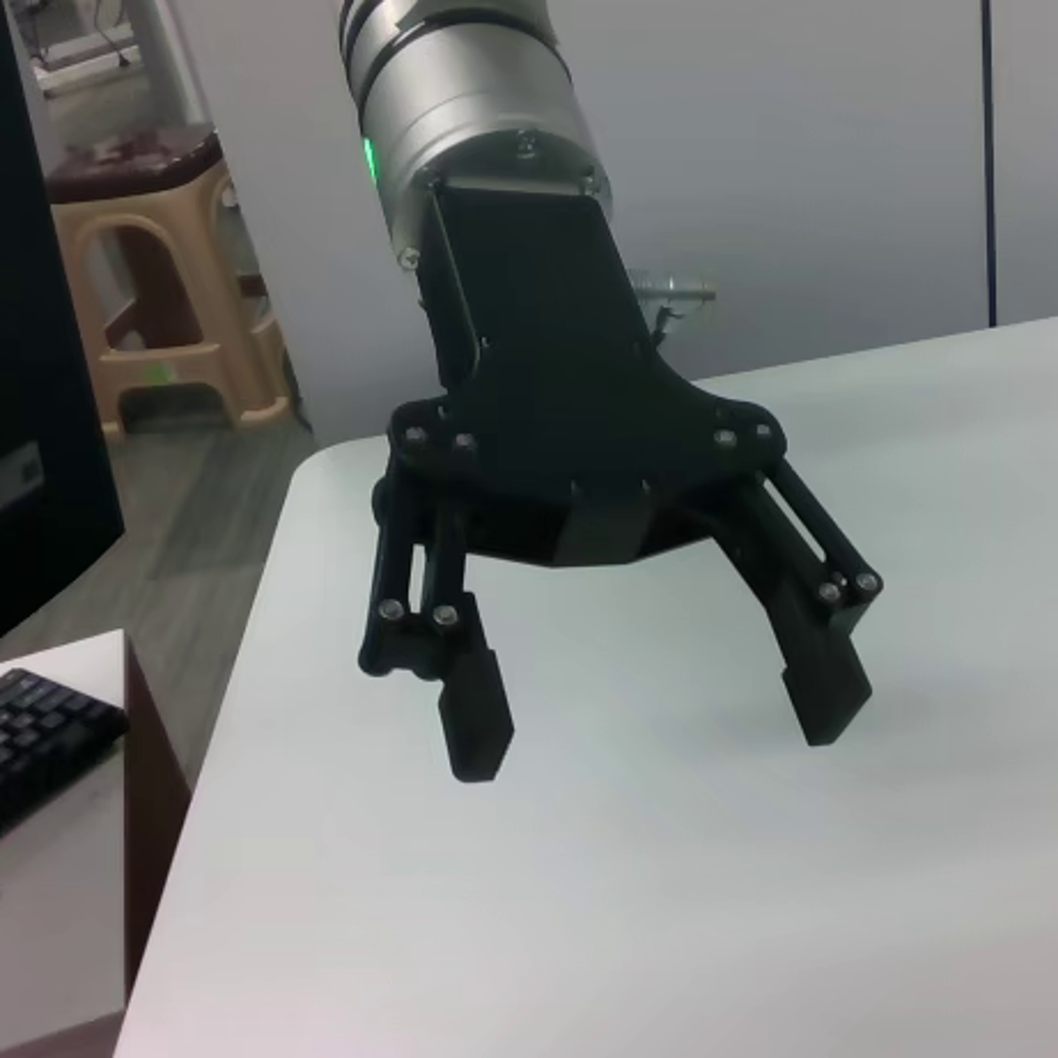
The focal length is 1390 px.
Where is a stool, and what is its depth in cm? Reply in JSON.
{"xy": [145, 187], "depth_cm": 232.5}
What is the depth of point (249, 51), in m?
0.69
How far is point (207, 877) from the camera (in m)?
0.48
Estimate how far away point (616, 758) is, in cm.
49.3
